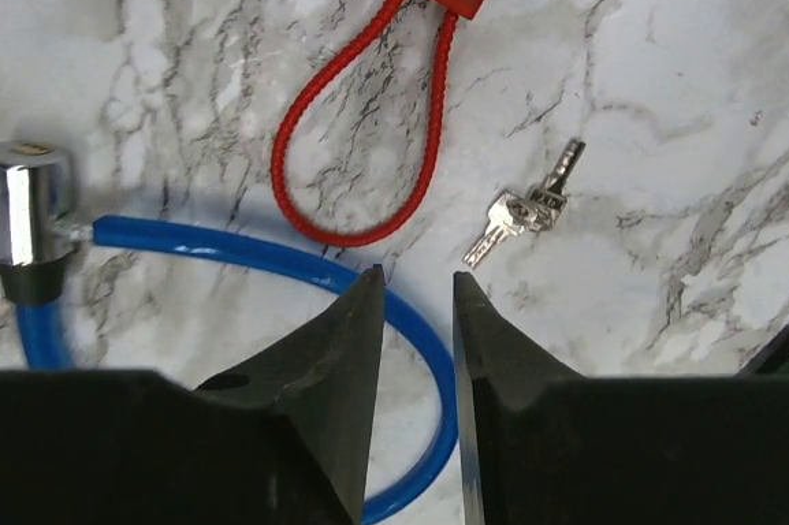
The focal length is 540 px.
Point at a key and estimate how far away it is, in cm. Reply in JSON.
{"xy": [506, 215], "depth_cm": 23.8}
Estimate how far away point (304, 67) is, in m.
0.20
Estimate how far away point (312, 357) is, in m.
0.09
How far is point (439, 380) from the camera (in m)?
0.26
